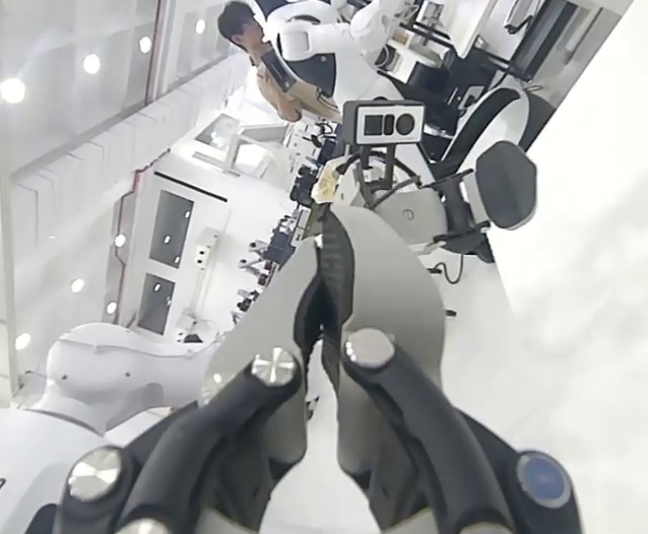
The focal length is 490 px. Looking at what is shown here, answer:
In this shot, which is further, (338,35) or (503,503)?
(338,35)

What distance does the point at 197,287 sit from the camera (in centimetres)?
598.3

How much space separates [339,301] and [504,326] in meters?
1.98

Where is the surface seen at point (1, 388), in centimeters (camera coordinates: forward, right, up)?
(494.2, -339.3, -126.9)

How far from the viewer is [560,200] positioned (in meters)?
0.50

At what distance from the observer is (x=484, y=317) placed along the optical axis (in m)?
2.11

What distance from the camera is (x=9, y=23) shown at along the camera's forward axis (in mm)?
3677

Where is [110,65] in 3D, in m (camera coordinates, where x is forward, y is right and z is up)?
(4.928, -2.302, 2.225)

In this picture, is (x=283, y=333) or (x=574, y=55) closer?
(x=283, y=333)

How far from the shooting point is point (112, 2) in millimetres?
4596

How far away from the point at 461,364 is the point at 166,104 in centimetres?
484.7

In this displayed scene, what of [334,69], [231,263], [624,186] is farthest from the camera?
[231,263]

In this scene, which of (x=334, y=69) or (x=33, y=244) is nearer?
(x=334, y=69)

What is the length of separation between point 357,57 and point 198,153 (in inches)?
178.45

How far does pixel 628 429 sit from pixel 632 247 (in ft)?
0.48

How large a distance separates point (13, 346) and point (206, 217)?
97.98 inches

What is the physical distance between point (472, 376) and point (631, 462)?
72.73 inches

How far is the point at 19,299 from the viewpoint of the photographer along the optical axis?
4.80 meters

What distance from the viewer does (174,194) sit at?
5768 millimetres

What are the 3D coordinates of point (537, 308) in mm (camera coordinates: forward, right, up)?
(469, 223, -40)

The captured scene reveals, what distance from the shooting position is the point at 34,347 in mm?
5308

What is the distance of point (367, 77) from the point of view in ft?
5.84

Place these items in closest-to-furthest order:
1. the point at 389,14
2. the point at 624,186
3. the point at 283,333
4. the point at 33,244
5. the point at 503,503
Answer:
the point at 503,503, the point at 283,333, the point at 624,186, the point at 389,14, the point at 33,244
